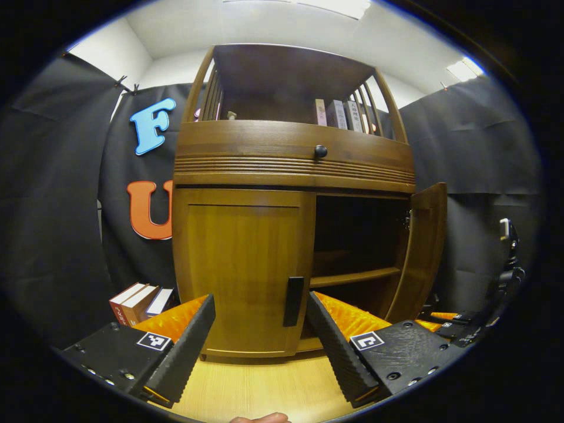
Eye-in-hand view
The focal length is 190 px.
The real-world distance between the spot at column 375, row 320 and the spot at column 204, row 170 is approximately 32.8 cm.
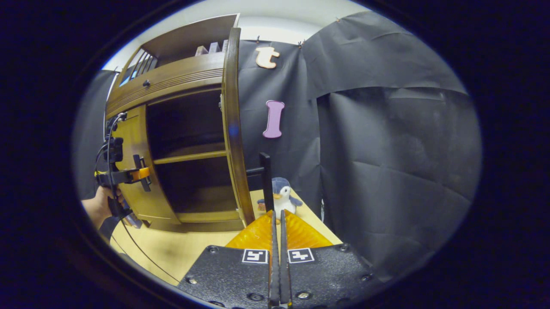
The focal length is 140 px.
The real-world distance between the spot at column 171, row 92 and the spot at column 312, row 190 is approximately 102.7 cm.
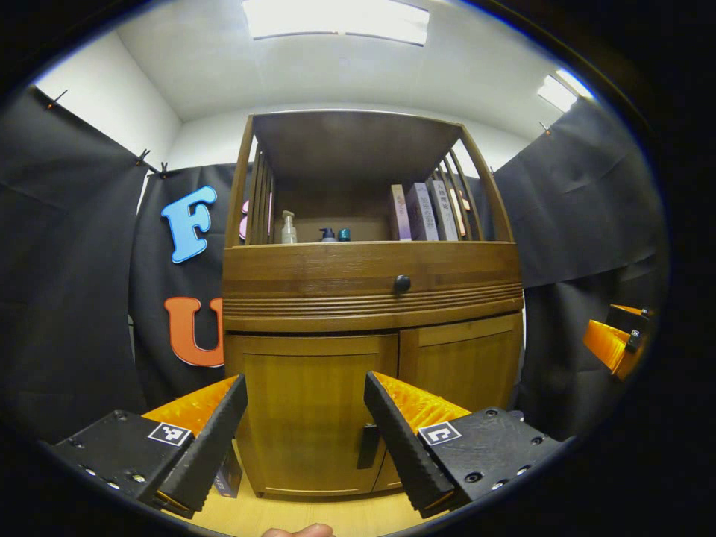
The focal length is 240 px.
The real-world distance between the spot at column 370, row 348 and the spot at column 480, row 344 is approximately 20.0 cm.
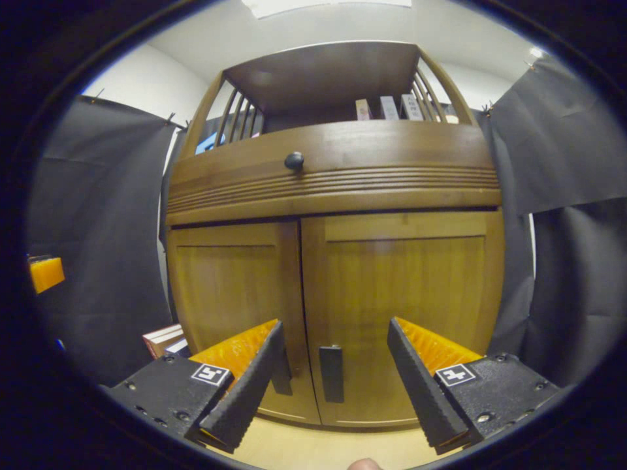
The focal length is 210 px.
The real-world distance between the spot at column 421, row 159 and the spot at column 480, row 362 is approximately 18.0 cm.
